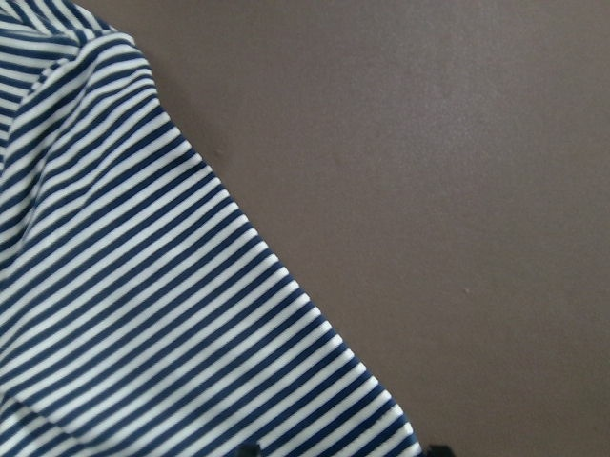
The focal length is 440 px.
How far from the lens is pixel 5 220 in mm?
167

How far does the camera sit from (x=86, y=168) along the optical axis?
170mm

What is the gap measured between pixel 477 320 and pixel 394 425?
4.7 cm

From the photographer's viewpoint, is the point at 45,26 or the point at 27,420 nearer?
the point at 27,420

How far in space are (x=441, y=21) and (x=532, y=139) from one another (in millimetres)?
59

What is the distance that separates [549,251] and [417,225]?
0.157ft

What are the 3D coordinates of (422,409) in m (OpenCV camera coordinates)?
(0.041, 0.065, 0.156)

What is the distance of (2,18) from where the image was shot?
0.608ft

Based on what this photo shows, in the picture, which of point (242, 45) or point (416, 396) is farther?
point (242, 45)

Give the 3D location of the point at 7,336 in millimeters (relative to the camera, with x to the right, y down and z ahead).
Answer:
(-111, 41, 163)

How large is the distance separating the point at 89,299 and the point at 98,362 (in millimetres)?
23

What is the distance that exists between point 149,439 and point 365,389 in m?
0.08

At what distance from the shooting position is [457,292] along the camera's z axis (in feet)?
0.53

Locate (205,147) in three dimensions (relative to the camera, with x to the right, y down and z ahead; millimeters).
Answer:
(-40, -32, 175)

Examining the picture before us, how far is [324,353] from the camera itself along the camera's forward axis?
15.8cm

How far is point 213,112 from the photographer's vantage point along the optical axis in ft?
0.58

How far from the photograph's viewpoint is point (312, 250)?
0.545ft

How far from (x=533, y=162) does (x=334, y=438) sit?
4.89 inches

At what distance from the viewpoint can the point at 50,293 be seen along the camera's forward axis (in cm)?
16.5

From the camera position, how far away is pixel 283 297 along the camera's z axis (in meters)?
0.16
